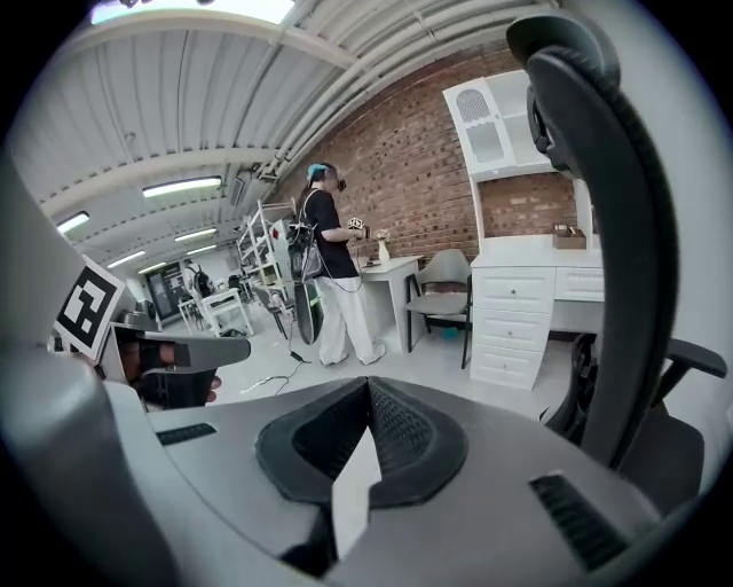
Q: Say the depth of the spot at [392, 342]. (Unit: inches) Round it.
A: Estimated at 57 in.
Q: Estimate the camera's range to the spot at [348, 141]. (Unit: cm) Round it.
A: 164 cm, roughly.
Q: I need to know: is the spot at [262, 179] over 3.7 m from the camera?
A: No
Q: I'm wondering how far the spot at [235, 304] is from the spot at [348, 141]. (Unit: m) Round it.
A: Roughly 2.90 m.
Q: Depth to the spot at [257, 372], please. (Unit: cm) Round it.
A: Looks like 155 cm.
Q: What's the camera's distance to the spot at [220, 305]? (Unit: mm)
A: Maybe 2429 mm.
